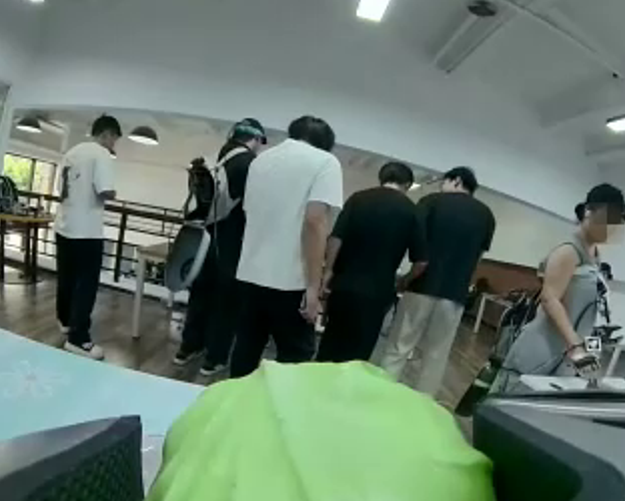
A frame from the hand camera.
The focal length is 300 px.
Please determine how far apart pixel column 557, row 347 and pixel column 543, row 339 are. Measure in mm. Around 76 mm.
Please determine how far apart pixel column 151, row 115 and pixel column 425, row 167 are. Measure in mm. Around 3067 mm.
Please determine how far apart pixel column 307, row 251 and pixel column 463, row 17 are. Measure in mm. Around 3071 mm.
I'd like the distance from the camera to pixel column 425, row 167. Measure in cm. Pixel column 425, row 167 sits about 323.2 cm away.
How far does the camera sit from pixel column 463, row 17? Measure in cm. 247.5 cm or so.
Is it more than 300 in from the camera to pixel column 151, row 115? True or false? false
